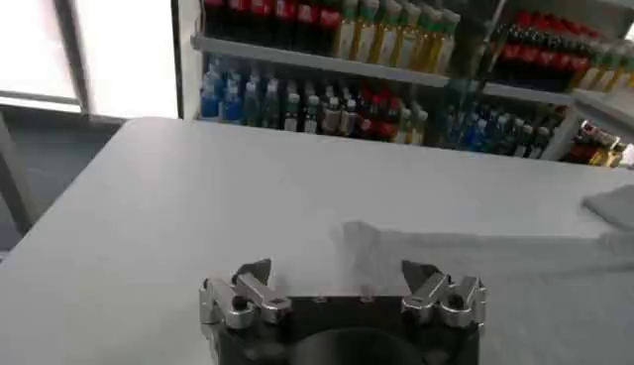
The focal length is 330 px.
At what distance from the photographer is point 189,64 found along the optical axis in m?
1.041

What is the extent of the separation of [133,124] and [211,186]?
153mm

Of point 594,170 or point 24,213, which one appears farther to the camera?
point 24,213

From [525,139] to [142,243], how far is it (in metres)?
1.517

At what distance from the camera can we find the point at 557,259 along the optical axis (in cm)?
31.0

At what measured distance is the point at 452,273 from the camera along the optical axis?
270 millimetres

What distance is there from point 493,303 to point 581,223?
0.692 feet

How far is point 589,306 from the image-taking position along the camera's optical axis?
26.6 centimetres

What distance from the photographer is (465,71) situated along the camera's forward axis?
3.645ft

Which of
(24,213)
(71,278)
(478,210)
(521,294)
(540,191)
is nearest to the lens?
(71,278)

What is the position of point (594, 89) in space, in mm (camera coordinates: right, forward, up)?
(1102, 1291, 386)

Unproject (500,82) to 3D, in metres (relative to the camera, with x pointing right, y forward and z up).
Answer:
(0.679, 1.207, 0.386)

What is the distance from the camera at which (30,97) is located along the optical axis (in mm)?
1677

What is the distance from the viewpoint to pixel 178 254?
23.9 centimetres

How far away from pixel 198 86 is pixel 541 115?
1472 mm

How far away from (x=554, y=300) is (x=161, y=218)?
0.328 metres

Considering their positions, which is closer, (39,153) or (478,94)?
(478,94)

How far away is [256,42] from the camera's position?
1.039 m

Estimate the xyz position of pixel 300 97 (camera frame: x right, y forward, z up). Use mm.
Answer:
(-64, 1204, 328)

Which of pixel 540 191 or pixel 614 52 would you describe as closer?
pixel 540 191

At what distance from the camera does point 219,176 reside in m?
0.328

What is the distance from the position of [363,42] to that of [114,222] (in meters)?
1.023

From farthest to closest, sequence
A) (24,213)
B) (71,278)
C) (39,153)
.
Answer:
(39,153) > (24,213) > (71,278)
